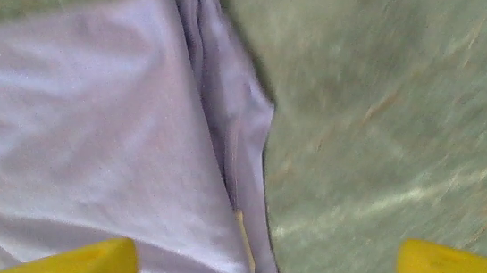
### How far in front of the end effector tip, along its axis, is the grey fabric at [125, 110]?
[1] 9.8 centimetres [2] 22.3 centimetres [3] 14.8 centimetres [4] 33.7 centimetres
1

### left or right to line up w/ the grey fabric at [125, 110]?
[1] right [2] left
2

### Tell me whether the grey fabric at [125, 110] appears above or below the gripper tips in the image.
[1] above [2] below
1

